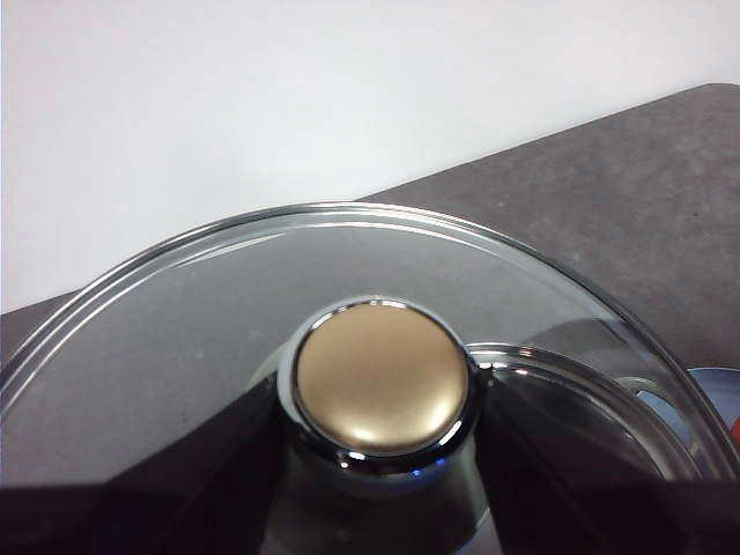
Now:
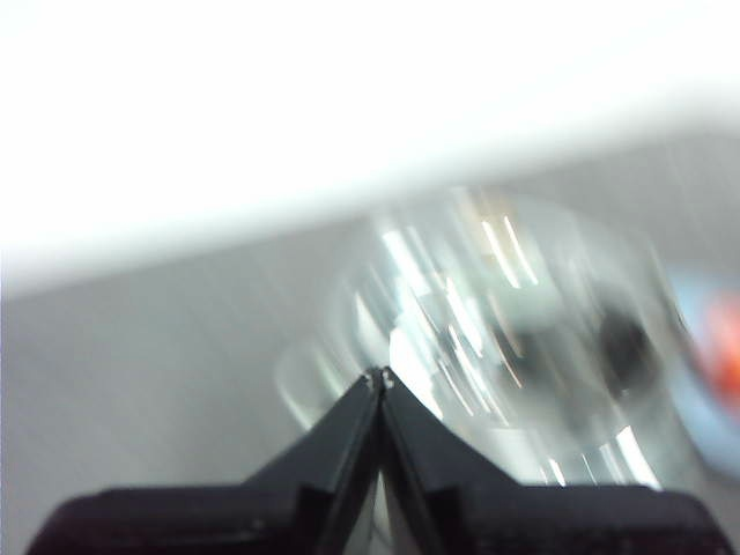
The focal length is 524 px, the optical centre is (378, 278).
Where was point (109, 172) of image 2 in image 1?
[31, 197]
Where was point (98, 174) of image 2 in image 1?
[19, 200]
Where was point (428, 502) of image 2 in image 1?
on the gripper
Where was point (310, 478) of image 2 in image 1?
on the gripper
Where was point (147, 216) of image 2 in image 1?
[85, 239]
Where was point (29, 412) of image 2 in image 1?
out of view
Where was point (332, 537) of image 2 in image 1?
on the gripper
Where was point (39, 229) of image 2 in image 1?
out of view
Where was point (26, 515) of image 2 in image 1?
out of view
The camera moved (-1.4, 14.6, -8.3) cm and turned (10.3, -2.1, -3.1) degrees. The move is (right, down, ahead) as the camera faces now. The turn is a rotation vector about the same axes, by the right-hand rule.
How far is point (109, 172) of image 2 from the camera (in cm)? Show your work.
Match in image 1: (31, 197)
Lens distortion: small
With the camera's turn undone = (31, 197) rotated by (-10.3, 2.1, 3.1) degrees = (65, 275)
Parallax in y = 275 − 172 = 103 px
Pixels from centre = 275 − 278 = -3 px
Depth = (focal length × move down − pixels from centre × move ahead) ÷ parallax = (524 × 14.6 − (-3) × (-8.3)) ÷ 103 = (7650.4 − 24.9) ÷ 103 = 7625.5 ÷ 103 = 74.0 cm
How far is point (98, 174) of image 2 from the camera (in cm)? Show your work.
Match in image 1: (19, 200)
Lens distortion: small
With the camera's turn undone = (19, 200) rotated by (-10.3, 2.1, 3.1) degrees = (53, 277)
Parallax in y = 277 − 174 = 103 px
Pixels from centre = 277 − 278 = -1 px
Depth = (focal length × move down − pixels from centre × move ahead) ÷ parallax = (524 × 14.6 − (-1) × (-8.3)) ÷ 103 = (7650.4 − 8.3) ÷ 103 = 7642.1 ÷ 103 = 74.2 cm
